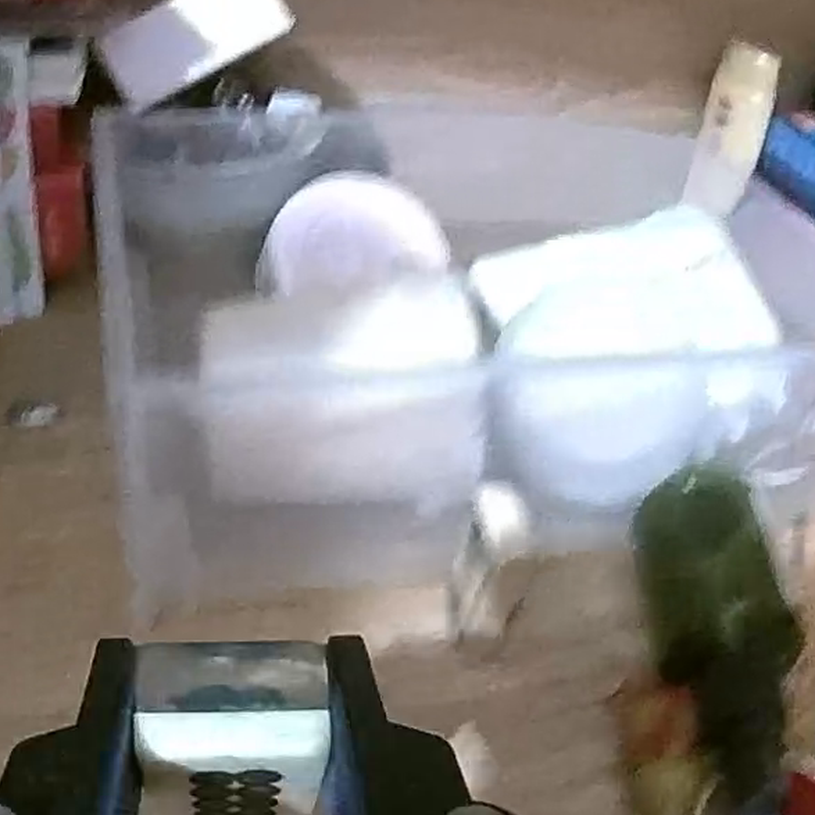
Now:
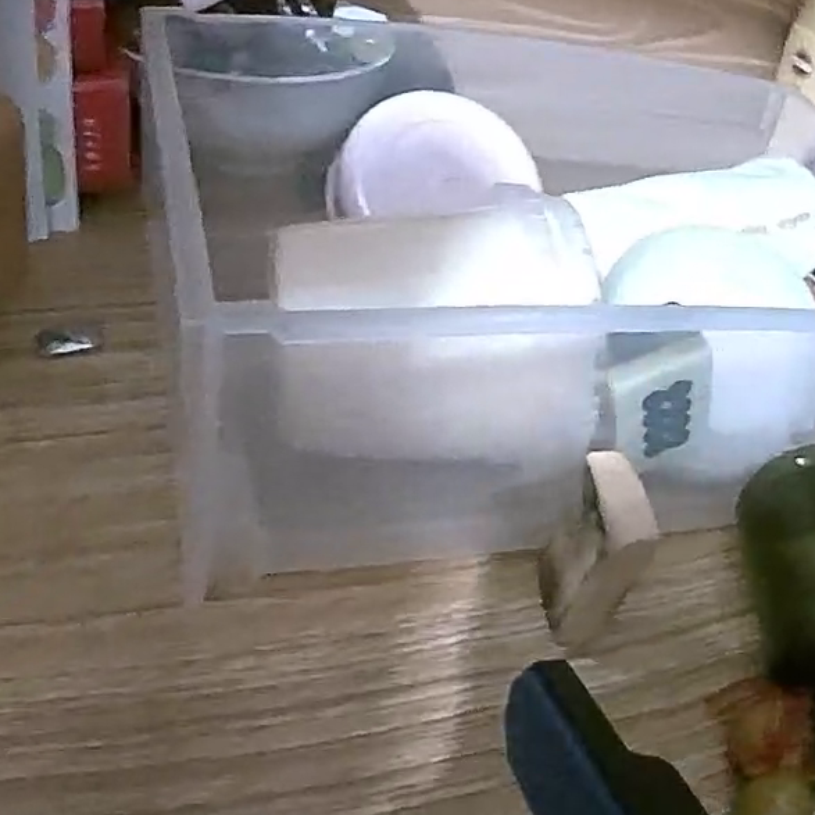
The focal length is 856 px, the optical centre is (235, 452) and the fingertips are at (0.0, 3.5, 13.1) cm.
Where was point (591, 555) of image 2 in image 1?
[479, 577]
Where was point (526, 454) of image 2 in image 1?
[425, 492]
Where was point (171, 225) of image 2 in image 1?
[109, 310]
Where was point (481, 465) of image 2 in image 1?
[385, 504]
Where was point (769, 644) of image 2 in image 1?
[657, 649]
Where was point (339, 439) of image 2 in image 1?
[259, 487]
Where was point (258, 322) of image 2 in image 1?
[168, 394]
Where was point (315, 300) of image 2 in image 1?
[232, 372]
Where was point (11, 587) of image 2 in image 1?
out of view
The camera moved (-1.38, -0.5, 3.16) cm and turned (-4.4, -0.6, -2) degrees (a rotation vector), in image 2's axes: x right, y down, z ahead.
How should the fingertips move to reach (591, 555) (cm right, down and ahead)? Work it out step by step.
Match in image 1: (479, 577)
Lens distortion: too large to triangulate
Depth by eye ≈ 16.4 cm
Right of the camera ≈ 7.3 cm
Down from the camera ≈ 2.1 cm
Offset = (right, down, depth) − fingertips = (7.3, 2.1, 16.4) − (0.0, 3.5, 13.1) = (7.3, -1.4, 3.3) cm
If I closed now, would that point be between the fingertips? no
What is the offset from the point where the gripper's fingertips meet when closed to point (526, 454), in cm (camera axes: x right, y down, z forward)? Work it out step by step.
Match in image 1: (425, 492)
Lens distortion: too large to triangulate
Depth by eye ≈ 16.8 cm
Right of the camera ≈ 6.0 cm
Down from the camera ≈ 0.0 cm
Offset = (right, down, depth) − fingertips = (6.0, 0.0, 16.8) − (0.0, 3.5, 13.1) = (6.0, -3.5, 3.7) cm
If I closed now, would that point be between the fingertips? no
